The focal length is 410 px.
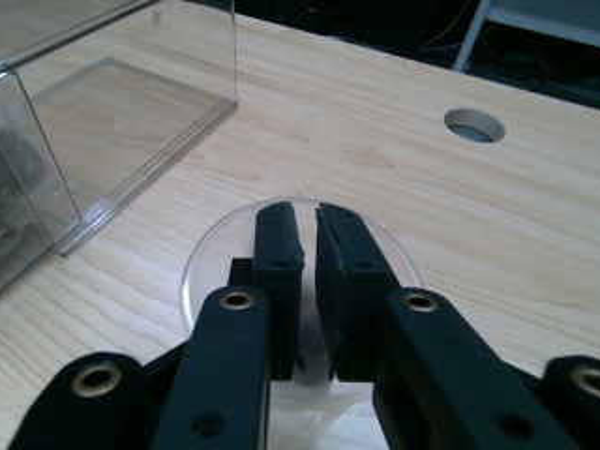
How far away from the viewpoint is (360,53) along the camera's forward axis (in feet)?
1.40

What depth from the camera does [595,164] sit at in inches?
12.96

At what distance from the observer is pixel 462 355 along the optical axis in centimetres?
6.1

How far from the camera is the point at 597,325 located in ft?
0.76

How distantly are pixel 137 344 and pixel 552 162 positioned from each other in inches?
12.69

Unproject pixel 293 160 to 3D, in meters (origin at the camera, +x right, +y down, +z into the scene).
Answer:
(-0.005, -0.048, 0.301)

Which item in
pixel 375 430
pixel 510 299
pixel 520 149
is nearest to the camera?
pixel 375 430

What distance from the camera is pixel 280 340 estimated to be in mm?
80

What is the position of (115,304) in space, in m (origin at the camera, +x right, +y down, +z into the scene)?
(-0.098, 0.042, 0.210)

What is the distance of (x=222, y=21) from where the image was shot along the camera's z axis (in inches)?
10.82

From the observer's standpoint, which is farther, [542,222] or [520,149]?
[520,149]

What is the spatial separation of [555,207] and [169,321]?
0.27 metres

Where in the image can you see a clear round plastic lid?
(203, 257)

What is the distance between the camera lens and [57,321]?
20.0 cm

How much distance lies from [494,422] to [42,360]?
205mm

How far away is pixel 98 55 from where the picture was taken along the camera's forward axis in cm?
19.3

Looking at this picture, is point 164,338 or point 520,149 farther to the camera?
point 520,149
